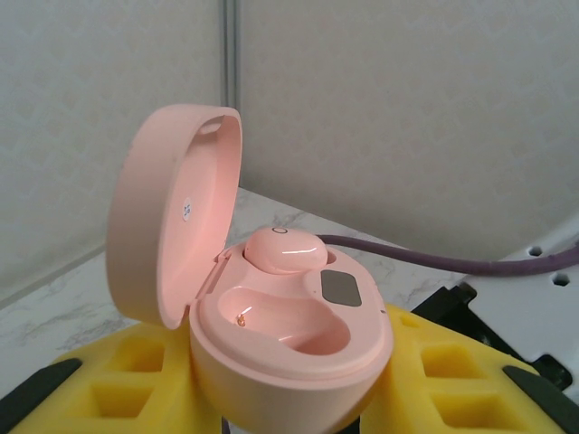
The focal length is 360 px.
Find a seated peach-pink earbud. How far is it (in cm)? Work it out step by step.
Location: (278, 250)
Endpoints: (244, 251), (327, 251)
Size in the image = 327 - 244 = 83 px
True size ≈ 2.2 cm
Distance = focal length · true size / size in the image = 360 · 2.2 / 83 = 9.5 cm
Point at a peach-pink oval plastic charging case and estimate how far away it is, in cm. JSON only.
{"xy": [288, 377], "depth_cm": 5.3}
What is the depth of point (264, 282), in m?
0.081
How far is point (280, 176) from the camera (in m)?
0.909
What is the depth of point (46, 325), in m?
0.501
